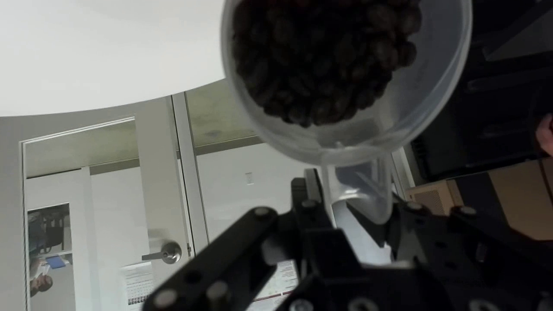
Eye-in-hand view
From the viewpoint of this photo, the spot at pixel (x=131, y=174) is 2218 millimetres away.
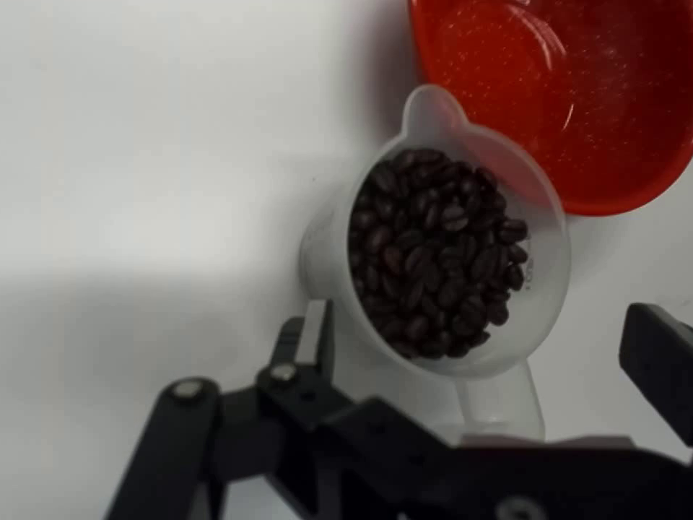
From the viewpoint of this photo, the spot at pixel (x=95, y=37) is 225 millimetres away.
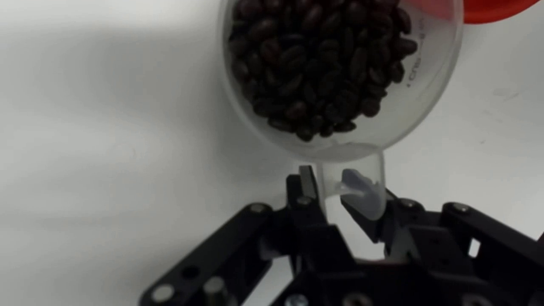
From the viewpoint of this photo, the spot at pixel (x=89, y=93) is 166 millimetres away.
